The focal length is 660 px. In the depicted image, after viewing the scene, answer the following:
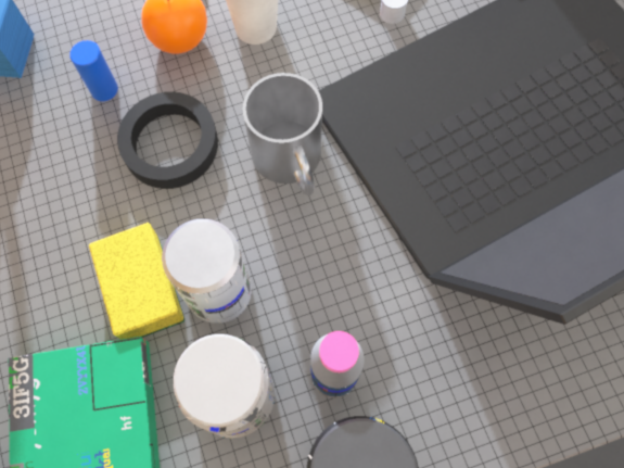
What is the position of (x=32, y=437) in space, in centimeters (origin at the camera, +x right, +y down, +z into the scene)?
(-25.2, 18.3, 58.2)

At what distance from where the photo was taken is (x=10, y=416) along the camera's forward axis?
0.588 m

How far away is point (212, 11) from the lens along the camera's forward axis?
78.1cm

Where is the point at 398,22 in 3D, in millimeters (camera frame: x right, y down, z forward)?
(100, -245, 773)

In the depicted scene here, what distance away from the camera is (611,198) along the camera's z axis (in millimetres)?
617

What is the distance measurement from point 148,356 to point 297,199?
22.1 cm

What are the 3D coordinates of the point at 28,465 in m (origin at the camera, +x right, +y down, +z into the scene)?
(-0.252, 0.205, 0.574)

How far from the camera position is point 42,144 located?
2.364ft

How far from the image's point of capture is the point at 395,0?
74.9 cm

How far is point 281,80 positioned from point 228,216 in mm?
150

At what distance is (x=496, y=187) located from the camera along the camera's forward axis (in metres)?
0.687

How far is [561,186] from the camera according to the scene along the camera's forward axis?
689 millimetres

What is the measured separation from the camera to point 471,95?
2.381ft

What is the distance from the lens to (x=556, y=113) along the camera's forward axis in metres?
0.716

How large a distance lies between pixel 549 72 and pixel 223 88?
14.07 inches
